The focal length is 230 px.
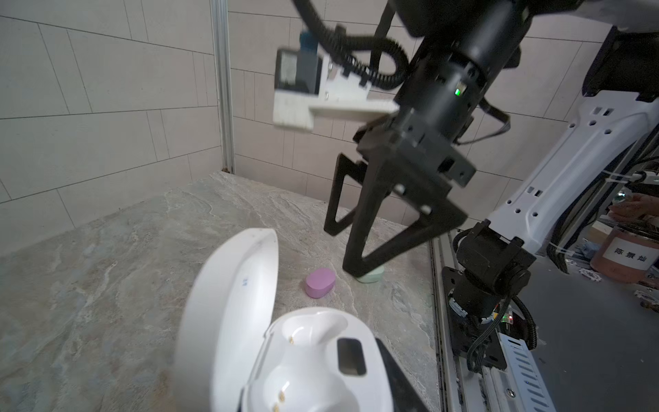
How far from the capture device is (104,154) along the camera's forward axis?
0.513 m

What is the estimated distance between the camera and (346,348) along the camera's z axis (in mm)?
73

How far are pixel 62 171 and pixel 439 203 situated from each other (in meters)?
0.666

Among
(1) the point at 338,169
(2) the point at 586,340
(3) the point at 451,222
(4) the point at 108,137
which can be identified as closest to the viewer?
(3) the point at 451,222

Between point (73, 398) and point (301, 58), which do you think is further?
point (73, 398)

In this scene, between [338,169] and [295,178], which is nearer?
[338,169]

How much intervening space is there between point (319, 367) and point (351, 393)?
0.036ft

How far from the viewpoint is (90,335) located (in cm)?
30.3

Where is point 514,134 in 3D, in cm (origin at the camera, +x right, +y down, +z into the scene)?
(46.8, -18.8, 54.8)

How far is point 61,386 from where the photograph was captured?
0.835ft

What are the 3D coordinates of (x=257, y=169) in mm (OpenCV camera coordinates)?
(-227, -169, 852)

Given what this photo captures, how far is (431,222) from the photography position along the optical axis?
5.68 inches

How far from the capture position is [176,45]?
591 millimetres

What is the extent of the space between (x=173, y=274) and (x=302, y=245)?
0.251m

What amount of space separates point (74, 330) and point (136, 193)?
385 mm

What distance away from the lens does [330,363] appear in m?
0.068

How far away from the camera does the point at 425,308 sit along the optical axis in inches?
16.40
